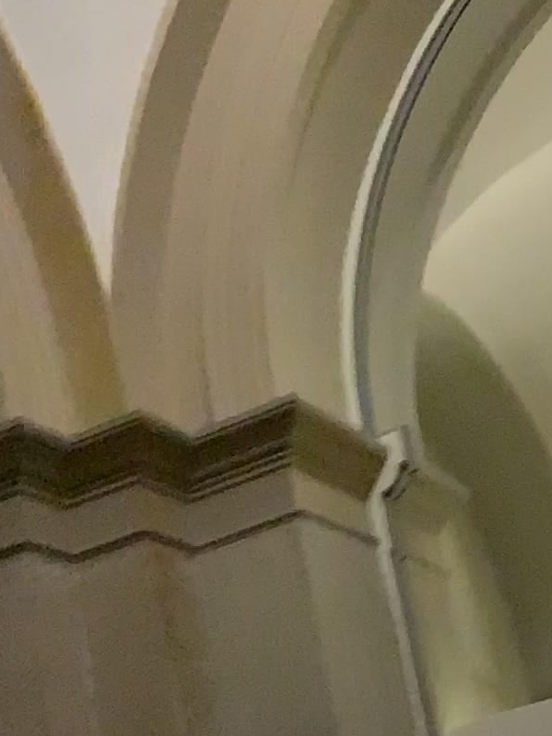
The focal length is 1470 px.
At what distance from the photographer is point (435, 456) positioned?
3.87m

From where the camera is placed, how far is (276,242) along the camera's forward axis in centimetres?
332

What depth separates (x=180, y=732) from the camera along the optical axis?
2907mm

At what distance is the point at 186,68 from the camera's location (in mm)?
3393

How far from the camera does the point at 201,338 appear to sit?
10.6 ft

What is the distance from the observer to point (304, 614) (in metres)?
3.04

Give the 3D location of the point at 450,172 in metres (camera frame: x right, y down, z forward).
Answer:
(0.48, -0.54, 4.06)

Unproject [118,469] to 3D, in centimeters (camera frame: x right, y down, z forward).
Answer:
(-32, 21, 306)

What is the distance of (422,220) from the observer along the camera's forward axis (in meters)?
3.91

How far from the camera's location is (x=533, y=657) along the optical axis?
355 cm

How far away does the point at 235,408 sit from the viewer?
3164 mm

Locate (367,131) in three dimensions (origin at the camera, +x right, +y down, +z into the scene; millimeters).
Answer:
(223, -575, 3627)
